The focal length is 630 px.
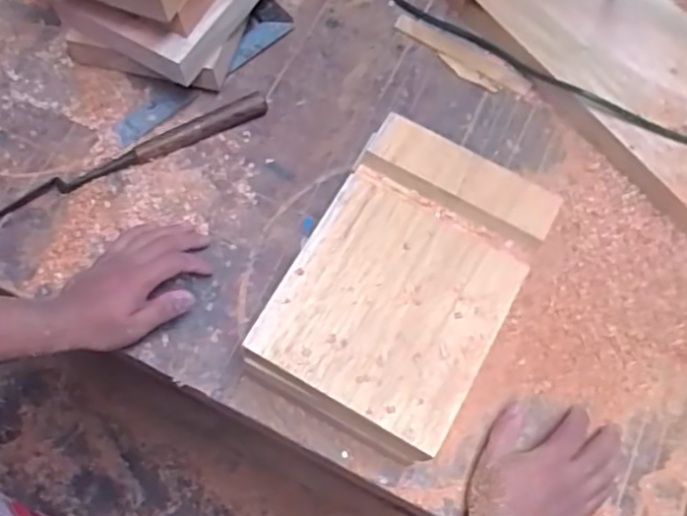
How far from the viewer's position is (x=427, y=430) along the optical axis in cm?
48.1

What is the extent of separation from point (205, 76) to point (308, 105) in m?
0.12

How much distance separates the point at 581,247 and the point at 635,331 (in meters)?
0.10

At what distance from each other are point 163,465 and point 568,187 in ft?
3.40

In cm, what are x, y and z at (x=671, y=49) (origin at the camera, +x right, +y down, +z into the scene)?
(35.6, -22.5, 73.1)

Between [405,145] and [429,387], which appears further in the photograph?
[405,145]

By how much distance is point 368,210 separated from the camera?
0.55m

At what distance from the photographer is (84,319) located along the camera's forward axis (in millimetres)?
542

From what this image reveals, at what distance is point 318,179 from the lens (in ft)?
2.22

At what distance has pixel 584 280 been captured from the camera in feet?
2.14

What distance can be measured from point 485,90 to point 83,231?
0.46m

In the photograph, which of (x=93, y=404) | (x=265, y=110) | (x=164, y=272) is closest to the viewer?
(x=164, y=272)

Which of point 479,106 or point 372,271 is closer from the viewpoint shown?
point 372,271

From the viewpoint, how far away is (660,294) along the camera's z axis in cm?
64.9

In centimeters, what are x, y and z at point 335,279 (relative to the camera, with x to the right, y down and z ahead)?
(-0.8, 1.8, 52.1)

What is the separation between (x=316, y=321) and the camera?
50.7 centimetres

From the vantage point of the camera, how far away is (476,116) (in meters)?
0.72

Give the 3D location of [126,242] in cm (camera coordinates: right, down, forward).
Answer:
(-20.9, -1.4, 59.5)

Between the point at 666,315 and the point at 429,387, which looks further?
the point at 666,315

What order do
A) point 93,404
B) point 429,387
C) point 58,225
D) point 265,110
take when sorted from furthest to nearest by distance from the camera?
point 93,404 → point 265,110 → point 58,225 → point 429,387

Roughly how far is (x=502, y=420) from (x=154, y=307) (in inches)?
12.81

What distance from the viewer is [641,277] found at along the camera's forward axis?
0.66 metres

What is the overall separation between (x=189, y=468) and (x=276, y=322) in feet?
3.17
